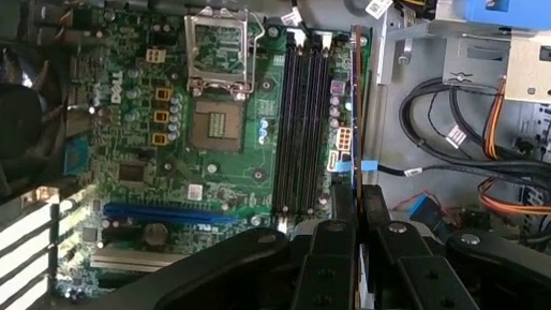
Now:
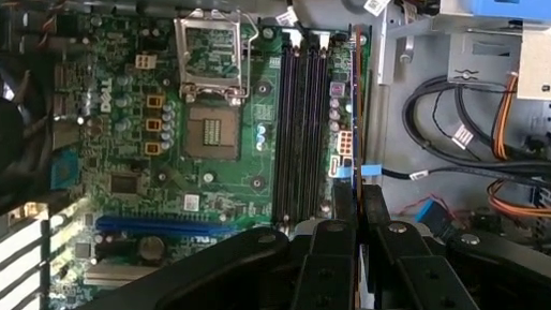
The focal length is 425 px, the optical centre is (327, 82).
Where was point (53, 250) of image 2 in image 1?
[61, 233]
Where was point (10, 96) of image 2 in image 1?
[28, 84]
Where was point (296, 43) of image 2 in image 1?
[300, 42]
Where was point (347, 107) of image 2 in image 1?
[347, 105]
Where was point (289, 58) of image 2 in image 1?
[293, 56]
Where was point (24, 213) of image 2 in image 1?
[35, 197]
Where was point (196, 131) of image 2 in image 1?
[202, 123]
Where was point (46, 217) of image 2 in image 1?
[57, 201]
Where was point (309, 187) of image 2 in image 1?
[308, 180]
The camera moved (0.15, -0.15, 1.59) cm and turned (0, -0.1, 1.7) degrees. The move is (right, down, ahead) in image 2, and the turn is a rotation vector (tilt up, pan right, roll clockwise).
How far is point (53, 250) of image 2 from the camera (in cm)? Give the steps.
Same point in image 1: (61, 233)
Lens distortion: small
Without the rotation = (61, 233) rotated by (0, 0.1, -1.7) degrees = (67, 241)
Shift in x = 67 − 53 = 14 px
Pixels from centre = 67 − 327 = -260 px
Depth = (focal length × move right − pixels from centre × move ahead) ÷ shift = (425 × 0.15 − (-260) × 1.59) ÷ 14 = (63.75 − (-413.4)) ÷ 14 = 477.15 ÷ 14 = 34.1 cm
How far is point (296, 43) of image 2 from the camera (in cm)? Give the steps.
Same point in image 1: (300, 42)
Lens distortion: small
Without the rotation = (300, 42) rotated by (0, 0.1, -1.7) degrees = (300, 43)
Shift in x = 300 − 296 = 4 px, too small to triangulate
Depth by eye ≈ 31.5 cm
